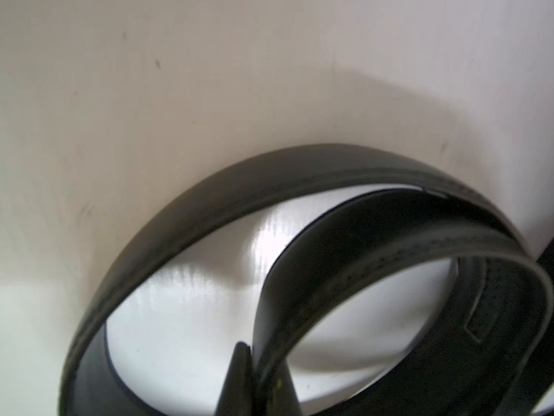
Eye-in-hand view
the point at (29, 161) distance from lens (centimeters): 7.1
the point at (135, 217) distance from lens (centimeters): 8.7
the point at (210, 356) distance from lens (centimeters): 12.4
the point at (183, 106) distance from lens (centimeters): 7.7
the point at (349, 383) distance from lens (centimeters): 16.3
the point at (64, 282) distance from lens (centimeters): 8.9
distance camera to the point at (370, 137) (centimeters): 9.7
